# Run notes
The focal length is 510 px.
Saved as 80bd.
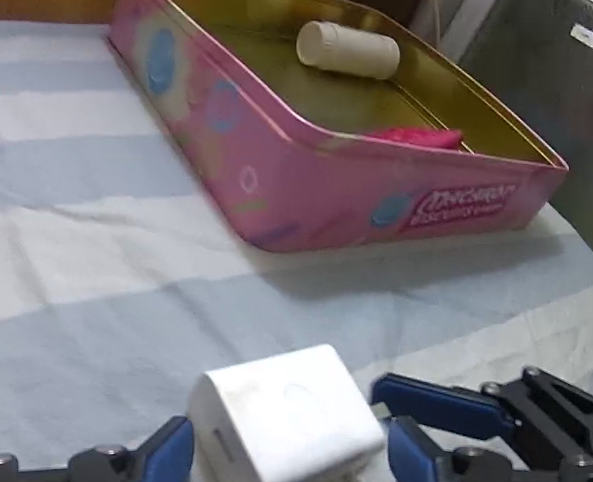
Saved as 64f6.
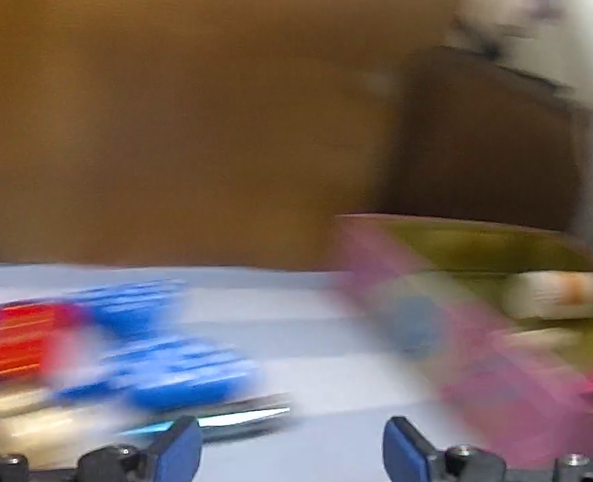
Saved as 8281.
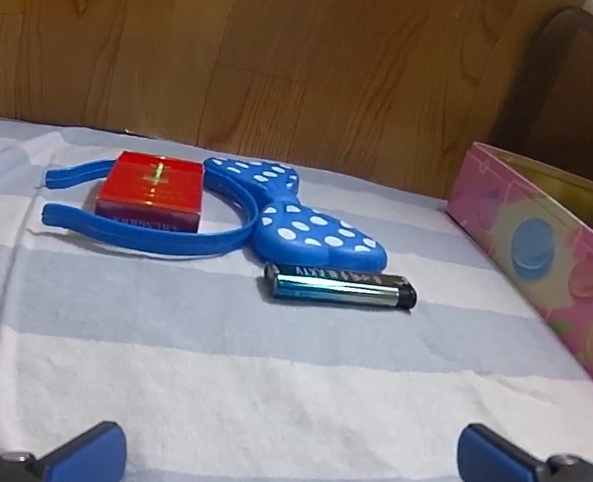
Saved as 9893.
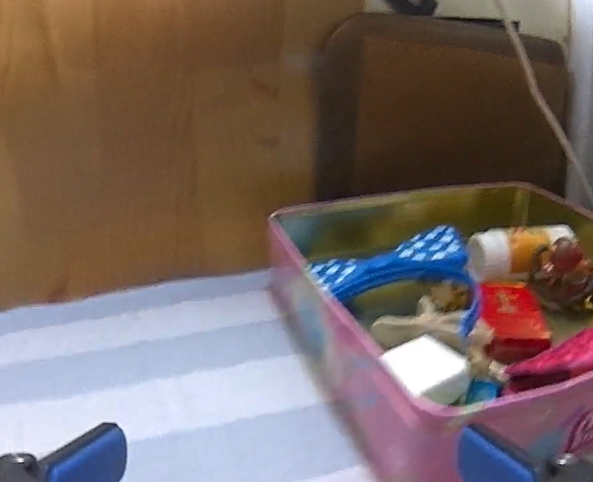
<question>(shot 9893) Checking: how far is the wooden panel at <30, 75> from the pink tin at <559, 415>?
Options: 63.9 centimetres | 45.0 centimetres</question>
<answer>45.0 centimetres</answer>
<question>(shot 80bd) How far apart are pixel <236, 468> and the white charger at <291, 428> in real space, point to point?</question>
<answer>2.1 centimetres</answer>
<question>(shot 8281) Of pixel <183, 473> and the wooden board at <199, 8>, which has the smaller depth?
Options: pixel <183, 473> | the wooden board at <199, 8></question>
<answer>pixel <183, 473></answer>
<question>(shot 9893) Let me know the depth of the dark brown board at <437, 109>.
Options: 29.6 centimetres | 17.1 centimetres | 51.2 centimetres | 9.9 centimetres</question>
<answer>51.2 centimetres</answer>
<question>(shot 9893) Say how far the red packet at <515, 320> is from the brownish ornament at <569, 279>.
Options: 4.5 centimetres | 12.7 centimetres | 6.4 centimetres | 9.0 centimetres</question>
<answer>9.0 centimetres</answer>
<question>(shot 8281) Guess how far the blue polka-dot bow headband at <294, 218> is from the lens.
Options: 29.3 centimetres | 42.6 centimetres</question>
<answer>29.3 centimetres</answer>
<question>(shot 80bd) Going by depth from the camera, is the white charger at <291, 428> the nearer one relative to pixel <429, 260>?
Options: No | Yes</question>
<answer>Yes</answer>
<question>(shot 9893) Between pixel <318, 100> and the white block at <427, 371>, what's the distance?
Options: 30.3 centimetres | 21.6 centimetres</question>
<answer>30.3 centimetres</answer>
